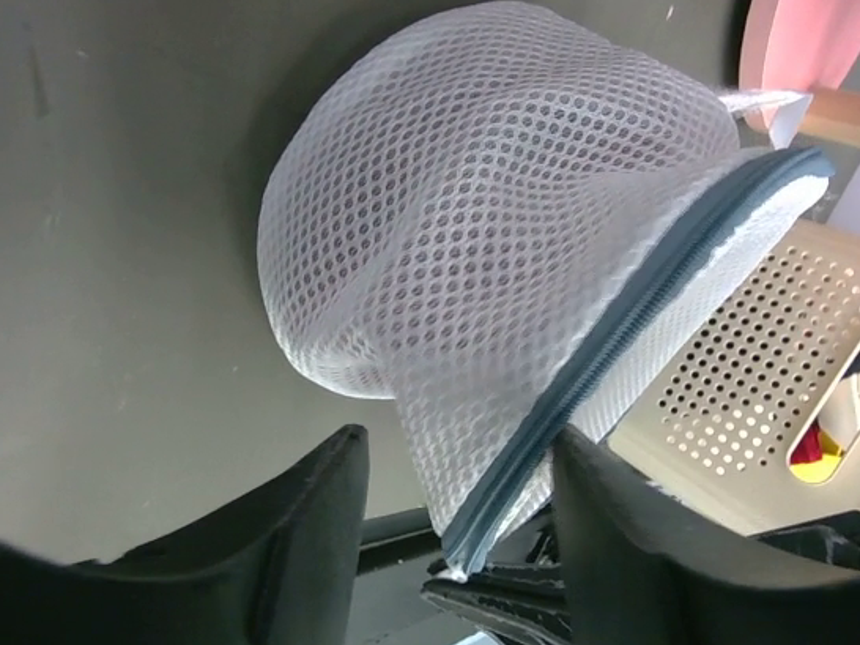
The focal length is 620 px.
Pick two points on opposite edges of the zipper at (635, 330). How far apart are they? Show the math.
Physical span: about 12.2 cm
Endpoints: (443, 548), (796, 148)
Apparent span = sqrt((796 - 443)^2 + (548 - 148)^2) = 533 px
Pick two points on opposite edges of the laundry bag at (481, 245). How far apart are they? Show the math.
Physical span: about 12.9 cm
Endpoints: (347, 395), (649, 58)
Apparent span = sqrt((649 - 347)^2 + (395 - 58)^2) = 453 px
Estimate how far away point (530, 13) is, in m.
0.195
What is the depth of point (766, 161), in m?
0.125
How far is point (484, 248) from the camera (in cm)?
14.9
